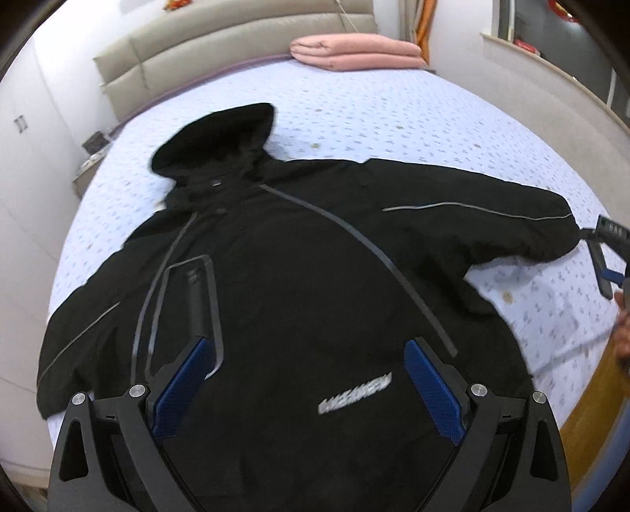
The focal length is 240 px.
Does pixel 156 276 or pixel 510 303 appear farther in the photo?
pixel 156 276

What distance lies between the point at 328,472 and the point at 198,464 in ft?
0.47

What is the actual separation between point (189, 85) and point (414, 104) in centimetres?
128.5

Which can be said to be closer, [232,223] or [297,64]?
[232,223]

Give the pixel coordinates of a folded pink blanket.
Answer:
(356, 47)

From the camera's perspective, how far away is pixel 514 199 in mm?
326

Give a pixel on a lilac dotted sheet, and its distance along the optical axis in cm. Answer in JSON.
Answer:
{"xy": [414, 130], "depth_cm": 50.2}

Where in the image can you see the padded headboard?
[221, 43]

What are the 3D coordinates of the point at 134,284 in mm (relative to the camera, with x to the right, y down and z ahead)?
(-271, 25, 303)

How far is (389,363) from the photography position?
0.724 feet

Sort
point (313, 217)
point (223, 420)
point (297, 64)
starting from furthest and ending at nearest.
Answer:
point (297, 64) → point (313, 217) → point (223, 420)

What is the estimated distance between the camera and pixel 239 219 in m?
0.34

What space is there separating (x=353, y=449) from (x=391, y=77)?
123.9 centimetres

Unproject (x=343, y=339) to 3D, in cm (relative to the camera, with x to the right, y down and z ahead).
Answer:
(3.3, 7.2, 23.9)

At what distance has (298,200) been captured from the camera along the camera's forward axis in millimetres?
352

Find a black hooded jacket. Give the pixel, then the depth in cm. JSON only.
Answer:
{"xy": [299, 276], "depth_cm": 28.5}

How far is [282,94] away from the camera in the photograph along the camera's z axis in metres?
0.71

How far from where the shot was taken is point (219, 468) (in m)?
0.18

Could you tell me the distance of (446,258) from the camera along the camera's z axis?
262mm

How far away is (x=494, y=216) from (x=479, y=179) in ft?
0.35

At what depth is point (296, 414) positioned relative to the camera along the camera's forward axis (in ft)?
0.67
